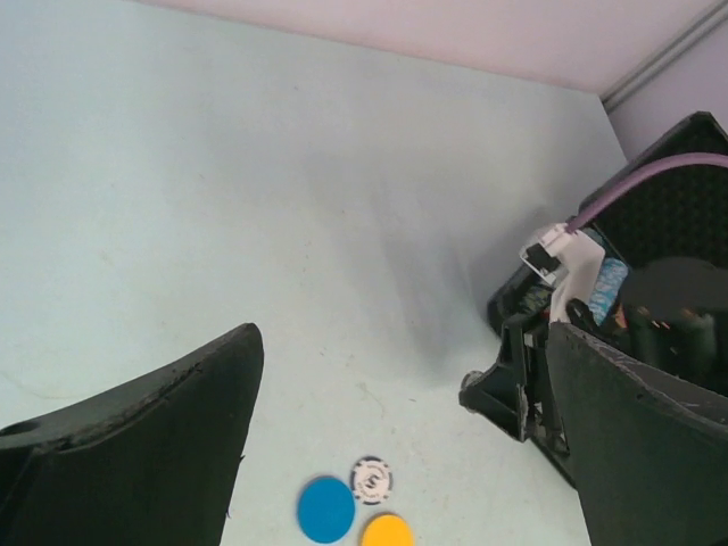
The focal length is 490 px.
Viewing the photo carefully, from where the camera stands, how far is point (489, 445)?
1.646 feet

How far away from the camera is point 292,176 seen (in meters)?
0.526

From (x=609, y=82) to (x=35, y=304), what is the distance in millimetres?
904

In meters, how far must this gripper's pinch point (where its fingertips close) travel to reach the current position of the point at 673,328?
0.178

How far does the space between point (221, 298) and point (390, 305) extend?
170 millimetres

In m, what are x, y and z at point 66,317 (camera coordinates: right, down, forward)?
(-0.227, 0.034, 0.394)

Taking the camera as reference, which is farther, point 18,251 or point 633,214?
point 633,214

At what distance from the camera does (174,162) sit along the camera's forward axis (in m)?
0.478

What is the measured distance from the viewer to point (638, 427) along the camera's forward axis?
85 millimetres

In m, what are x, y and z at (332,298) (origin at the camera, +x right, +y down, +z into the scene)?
(-0.030, 0.025, 0.492)

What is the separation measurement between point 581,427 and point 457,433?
1.318 feet

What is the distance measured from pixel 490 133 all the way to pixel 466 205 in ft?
0.482

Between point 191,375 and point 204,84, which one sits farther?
point 204,84

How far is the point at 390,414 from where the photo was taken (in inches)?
18.53

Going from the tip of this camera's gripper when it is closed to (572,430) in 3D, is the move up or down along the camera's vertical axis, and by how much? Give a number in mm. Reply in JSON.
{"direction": "down", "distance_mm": 22}

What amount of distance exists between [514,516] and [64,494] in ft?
1.669

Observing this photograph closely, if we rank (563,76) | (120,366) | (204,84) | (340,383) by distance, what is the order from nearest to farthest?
1. (120,366)
2. (340,383)
3. (204,84)
4. (563,76)

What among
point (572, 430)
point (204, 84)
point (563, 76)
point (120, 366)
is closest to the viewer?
point (572, 430)

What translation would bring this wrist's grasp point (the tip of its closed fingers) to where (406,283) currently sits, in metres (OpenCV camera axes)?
(0.036, -0.007, 0.386)

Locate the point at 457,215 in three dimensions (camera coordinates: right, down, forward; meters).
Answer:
(0.119, -0.072, 0.606)

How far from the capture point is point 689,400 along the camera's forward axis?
0.079m

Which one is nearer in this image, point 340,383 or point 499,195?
point 340,383

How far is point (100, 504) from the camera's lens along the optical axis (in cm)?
7.5

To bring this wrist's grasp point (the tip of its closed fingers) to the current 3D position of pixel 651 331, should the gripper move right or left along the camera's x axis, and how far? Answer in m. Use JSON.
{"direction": "right", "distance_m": 0.144}

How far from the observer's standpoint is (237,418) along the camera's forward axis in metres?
0.130

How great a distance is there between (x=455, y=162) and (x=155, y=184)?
1.193 ft

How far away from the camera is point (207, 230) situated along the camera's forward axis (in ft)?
1.529
